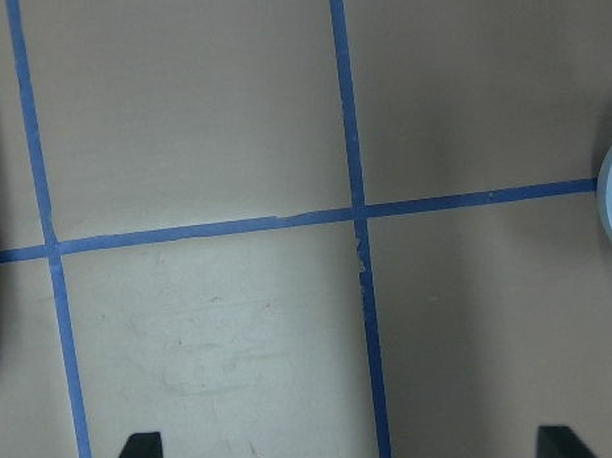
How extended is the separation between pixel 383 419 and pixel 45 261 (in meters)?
0.297

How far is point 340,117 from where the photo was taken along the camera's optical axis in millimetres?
473

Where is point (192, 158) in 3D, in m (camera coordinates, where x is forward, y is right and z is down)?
(0.476, -0.088, -0.055)

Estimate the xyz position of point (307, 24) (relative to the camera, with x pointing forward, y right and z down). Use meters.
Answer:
(0.467, 0.001, -0.157)

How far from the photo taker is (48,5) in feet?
1.528

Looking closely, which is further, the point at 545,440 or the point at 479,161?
the point at 479,161

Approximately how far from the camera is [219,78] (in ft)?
1.543

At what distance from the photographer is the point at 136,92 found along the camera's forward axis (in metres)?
0.471

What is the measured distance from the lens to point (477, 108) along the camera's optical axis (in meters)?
0.472

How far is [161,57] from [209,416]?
0.286 meters

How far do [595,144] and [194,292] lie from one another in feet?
1.098

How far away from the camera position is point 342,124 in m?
0.473

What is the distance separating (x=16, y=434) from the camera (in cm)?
49.3

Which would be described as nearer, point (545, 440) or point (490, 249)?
point (545, 440)

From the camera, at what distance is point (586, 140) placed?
0.476 m

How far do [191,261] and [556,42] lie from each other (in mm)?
329

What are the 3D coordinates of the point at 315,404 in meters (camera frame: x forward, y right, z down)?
(0.490, 0.007, 0.141)

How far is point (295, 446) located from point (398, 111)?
27.9cm

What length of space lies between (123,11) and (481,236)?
1.074 ft

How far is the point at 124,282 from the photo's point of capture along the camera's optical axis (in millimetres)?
483
